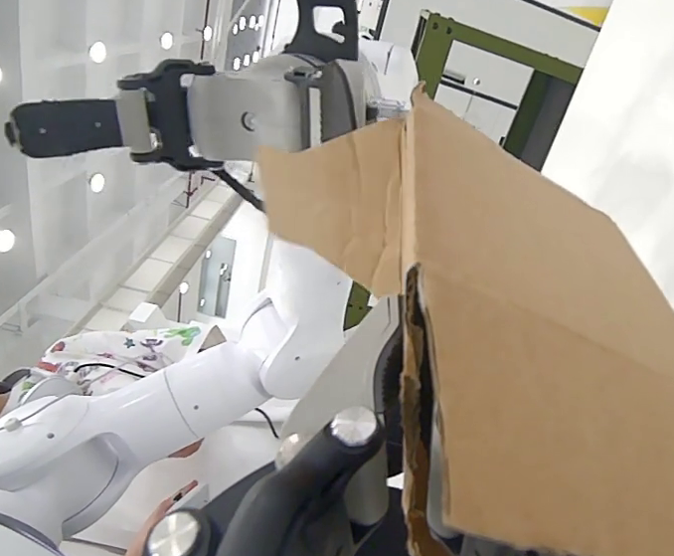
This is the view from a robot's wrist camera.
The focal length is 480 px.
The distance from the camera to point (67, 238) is 594 cm.
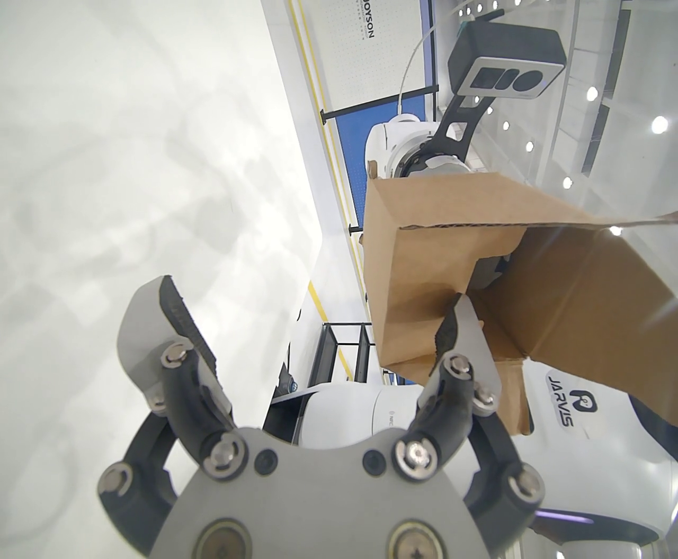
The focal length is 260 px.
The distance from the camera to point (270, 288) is 47 cm.
